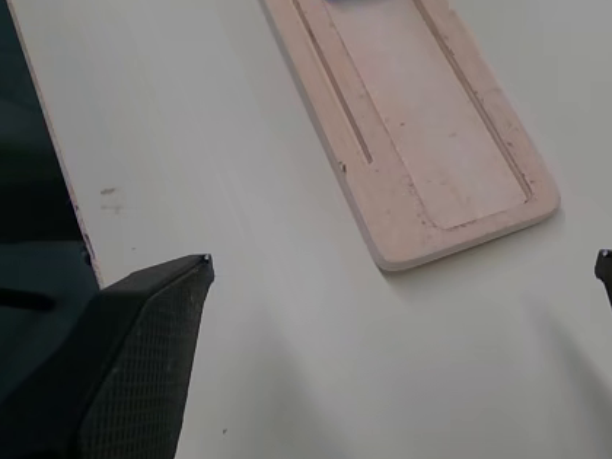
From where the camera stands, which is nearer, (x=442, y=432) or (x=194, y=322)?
(x=194, y=322)

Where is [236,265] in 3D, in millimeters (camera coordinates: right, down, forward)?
(-20, 10, 170)

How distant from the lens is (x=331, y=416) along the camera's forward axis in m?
0.15

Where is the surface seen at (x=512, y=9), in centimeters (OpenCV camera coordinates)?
(7.4, -7.9, 19.9)

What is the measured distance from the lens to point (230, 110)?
191 mm

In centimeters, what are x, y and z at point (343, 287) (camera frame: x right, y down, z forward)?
(1.1, 1.7, 16.5)

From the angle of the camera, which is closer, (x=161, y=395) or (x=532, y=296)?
(x=161, y=395)

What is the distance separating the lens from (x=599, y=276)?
0.342 feet

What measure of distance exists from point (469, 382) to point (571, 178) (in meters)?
0.07

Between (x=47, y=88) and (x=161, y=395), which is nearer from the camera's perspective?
(x=161, y=395)

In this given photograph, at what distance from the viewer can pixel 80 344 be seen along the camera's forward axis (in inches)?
2.72

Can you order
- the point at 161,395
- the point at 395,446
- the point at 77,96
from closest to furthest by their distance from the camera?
the point at 161,395 < the point at 395,446 < the point at 77,96

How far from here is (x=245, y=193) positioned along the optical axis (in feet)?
0.59

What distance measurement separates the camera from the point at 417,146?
17.5 centimetres

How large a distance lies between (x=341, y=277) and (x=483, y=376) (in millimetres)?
47

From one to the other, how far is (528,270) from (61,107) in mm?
157

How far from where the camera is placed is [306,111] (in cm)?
18.8

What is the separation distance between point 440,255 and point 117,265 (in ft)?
0.31

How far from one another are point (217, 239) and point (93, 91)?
71 mm

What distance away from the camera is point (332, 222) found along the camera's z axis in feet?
0.57

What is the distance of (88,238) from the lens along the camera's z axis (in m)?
0.18

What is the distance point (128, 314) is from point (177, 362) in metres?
0.02

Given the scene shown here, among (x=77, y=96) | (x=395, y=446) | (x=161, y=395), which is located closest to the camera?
(x=161, y=395)
